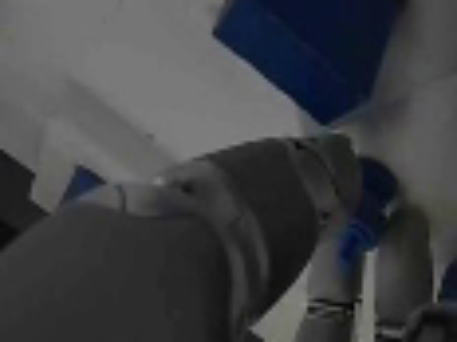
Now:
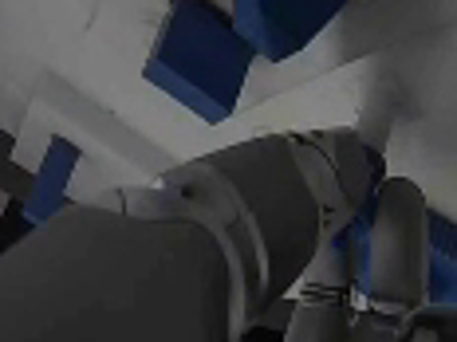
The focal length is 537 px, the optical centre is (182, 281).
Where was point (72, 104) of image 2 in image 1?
[99, 124]
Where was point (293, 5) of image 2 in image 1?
out of view
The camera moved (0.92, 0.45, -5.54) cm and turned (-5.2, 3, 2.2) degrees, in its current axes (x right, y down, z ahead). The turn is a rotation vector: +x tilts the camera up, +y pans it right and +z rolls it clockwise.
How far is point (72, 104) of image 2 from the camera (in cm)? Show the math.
In image 1: (99, 124)
Lens distortion: too large to triangulate
Estimated depth ≈ 23.7 cm
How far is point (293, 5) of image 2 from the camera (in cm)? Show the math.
In image 1: out of view, so can't triangulate
Estimated depth ≈ 8.6 cm
